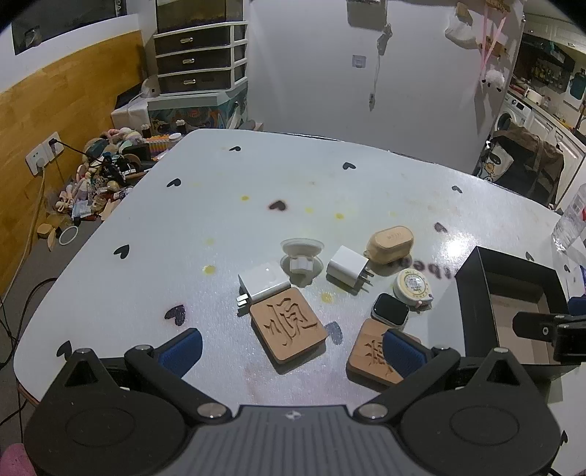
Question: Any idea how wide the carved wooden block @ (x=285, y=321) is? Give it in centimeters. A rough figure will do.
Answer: approx. 6cm

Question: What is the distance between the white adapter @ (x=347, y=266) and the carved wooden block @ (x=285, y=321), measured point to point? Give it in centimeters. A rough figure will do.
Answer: approx. 10cm

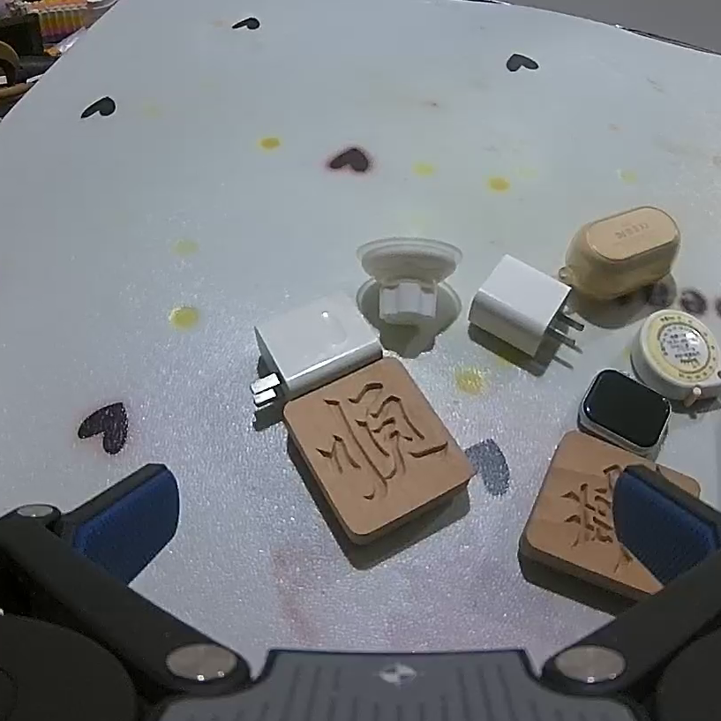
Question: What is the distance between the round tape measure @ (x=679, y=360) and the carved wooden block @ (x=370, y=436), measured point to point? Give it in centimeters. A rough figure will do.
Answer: approx. 17cm

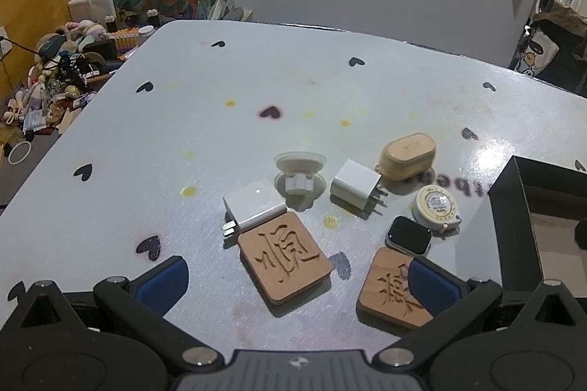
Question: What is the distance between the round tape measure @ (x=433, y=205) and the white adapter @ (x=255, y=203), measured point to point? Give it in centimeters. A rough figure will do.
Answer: approx. 19cm

